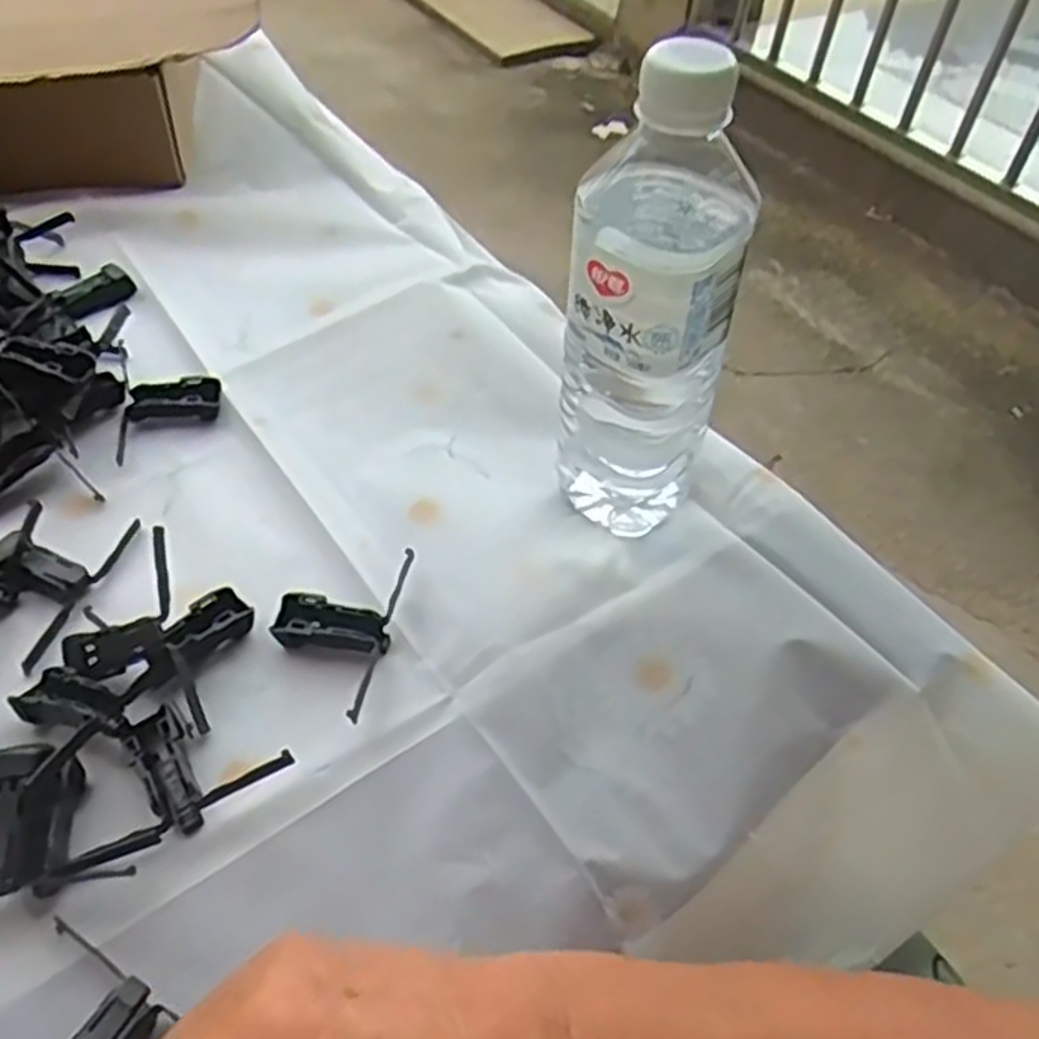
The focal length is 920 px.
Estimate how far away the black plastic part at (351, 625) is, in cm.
38.9
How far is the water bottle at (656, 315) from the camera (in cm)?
37.7
